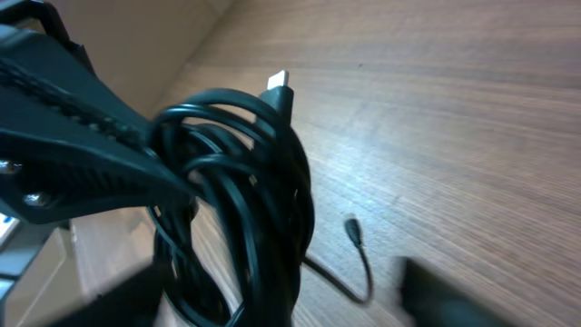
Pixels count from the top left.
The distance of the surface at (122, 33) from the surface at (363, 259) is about 748 mm.
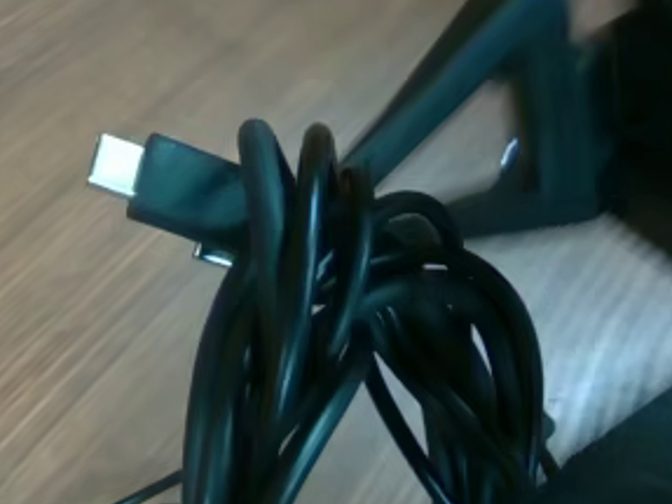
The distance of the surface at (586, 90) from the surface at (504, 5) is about 26 mm.
